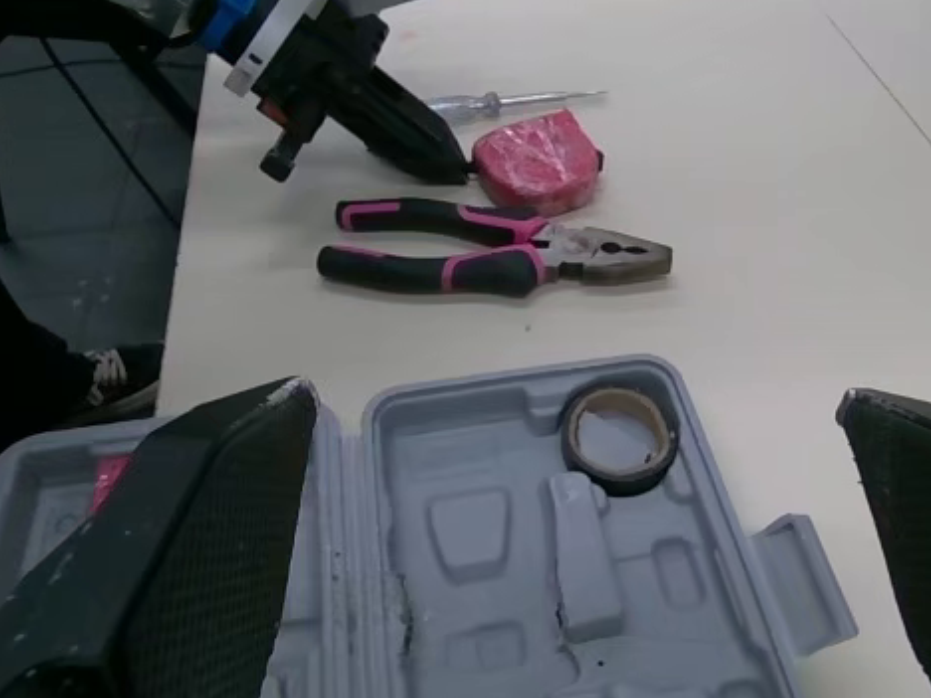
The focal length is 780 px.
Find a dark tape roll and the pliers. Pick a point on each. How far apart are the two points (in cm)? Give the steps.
Dark tape roll: at (617, 398), depth ≈ 28.6 cm
Pliers: at (534, 253), depth ≈ 33.1 cm
Offset in the image plane ≈ 6.6 cm
Depth offset = 33.1 - 28.6 = 4.5 cm
Distance = √(offset in the image plane² + depth offset²) = √(6.6² + 4.5²) = 8.0 cm
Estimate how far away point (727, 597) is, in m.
0.242
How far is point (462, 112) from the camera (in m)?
0.411
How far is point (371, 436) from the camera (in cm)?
27.4
